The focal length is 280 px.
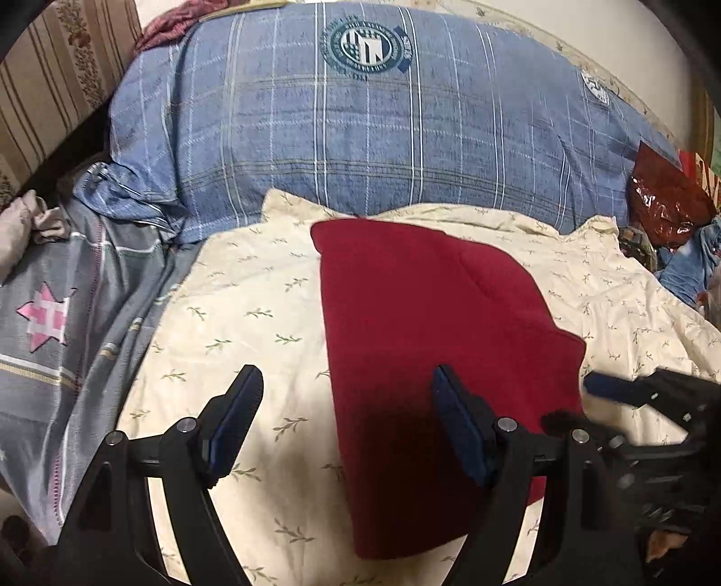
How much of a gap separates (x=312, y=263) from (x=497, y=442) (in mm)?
268

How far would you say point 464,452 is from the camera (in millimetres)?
71

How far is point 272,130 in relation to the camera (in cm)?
36.3

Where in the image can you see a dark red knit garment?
(433, 316)

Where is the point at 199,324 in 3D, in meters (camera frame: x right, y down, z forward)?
(-0.140, 0.026, 0.238)

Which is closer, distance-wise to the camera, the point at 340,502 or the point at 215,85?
the point at 340,502

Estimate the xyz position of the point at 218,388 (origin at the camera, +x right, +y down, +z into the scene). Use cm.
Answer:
(-9.8, 7.0, 18.9)

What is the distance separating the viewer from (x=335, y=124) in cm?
36.5

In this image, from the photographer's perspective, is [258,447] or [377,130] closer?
[258,447]

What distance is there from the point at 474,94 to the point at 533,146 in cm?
14.2

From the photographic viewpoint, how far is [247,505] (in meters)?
0.127

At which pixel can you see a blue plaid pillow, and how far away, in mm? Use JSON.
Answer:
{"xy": [361, 149], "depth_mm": 380}

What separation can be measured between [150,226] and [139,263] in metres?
0.075

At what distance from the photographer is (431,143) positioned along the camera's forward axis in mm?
379

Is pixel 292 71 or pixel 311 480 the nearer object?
pixel 311 480

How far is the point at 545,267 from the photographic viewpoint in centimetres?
31.7

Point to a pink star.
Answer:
(45,320)

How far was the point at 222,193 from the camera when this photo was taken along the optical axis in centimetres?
39.2

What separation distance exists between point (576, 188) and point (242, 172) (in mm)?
614

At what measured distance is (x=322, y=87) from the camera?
1.127ft
